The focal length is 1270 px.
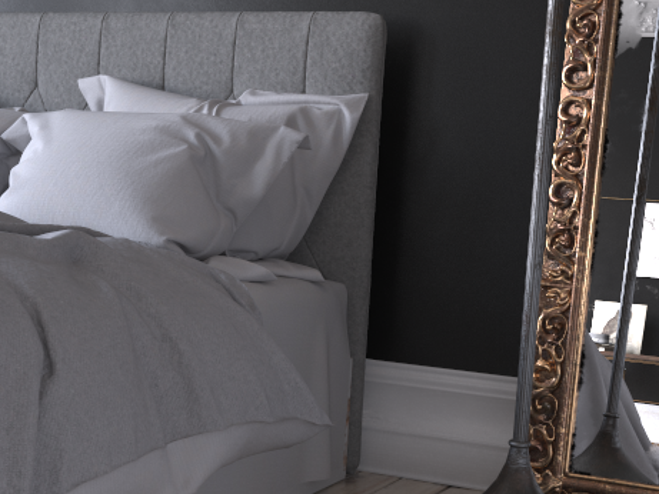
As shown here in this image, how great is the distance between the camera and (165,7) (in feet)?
12.9

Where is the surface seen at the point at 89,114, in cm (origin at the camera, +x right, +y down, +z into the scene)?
(-63, -34, 336)

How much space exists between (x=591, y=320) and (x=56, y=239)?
1.41 meters

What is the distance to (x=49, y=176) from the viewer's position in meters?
3.19

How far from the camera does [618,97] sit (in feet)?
10.7

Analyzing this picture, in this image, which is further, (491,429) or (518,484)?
(491,429)

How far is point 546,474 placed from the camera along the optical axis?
323 cm

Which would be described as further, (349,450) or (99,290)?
(349,450)

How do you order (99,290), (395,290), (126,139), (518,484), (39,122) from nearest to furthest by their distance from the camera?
1. (99,290)
2. (518,484)
3. (126,139)
4. (39,122)
5. (395,290)

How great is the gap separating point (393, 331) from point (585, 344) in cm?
63

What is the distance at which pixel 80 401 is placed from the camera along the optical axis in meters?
2.18

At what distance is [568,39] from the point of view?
3.29 metres

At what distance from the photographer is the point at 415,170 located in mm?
3619

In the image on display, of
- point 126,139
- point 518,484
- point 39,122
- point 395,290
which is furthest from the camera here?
point 395,290

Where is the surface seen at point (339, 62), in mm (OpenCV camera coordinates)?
(27, -502, 3526)

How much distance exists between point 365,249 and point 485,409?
560 millimetres

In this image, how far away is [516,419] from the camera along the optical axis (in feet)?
9.21

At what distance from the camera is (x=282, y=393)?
2710 millimetres

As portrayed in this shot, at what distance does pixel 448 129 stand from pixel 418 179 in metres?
0.16

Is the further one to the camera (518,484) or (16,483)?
(518,484)

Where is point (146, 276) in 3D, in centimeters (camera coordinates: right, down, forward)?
(-38, 6, 264)

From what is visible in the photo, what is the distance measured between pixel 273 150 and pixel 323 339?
51 centimetres

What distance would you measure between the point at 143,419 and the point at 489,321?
1452 mm
